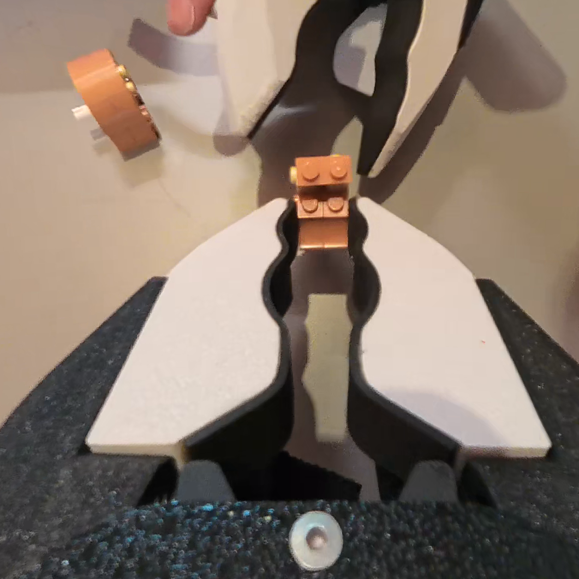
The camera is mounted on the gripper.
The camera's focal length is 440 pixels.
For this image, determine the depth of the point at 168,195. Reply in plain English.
The estimated depth of the point at 168,195 from the camera is 185 mm.
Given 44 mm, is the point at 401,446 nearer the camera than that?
No.
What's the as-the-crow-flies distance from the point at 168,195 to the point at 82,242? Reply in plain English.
The direct distance between the point at 168,195 and the point at 82,242 works out to 38 mm.
